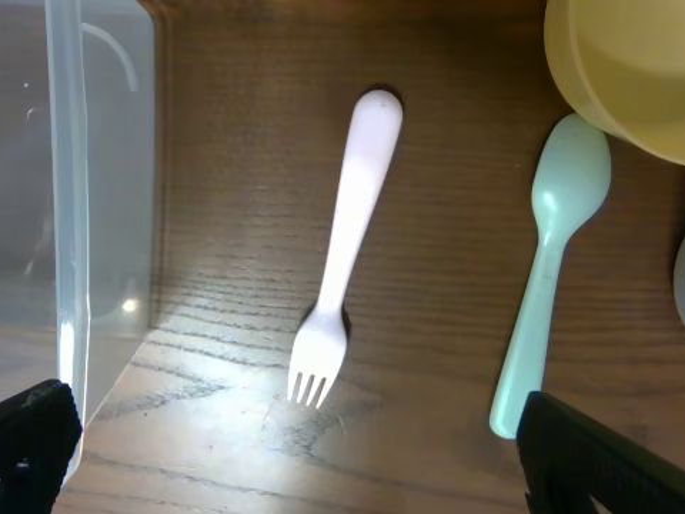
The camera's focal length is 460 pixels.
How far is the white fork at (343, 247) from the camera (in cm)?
22.6
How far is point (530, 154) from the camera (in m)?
0.207
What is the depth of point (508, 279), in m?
0.220
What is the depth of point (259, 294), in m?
0.231
